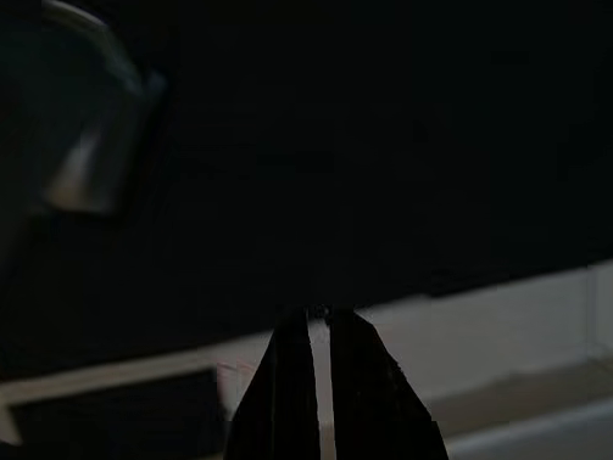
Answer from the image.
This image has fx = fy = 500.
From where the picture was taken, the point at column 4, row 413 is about 61 cm away.
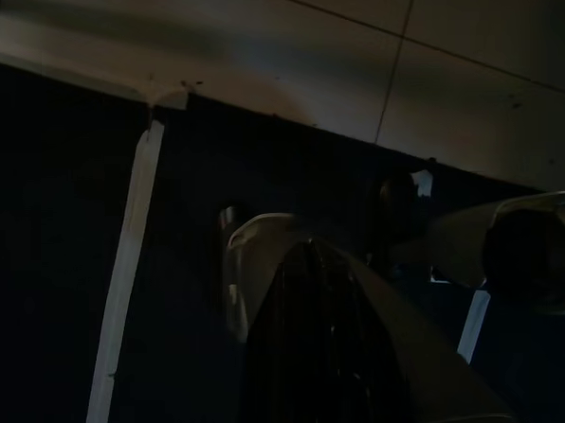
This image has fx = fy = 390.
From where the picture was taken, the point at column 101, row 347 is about 64 cm away.
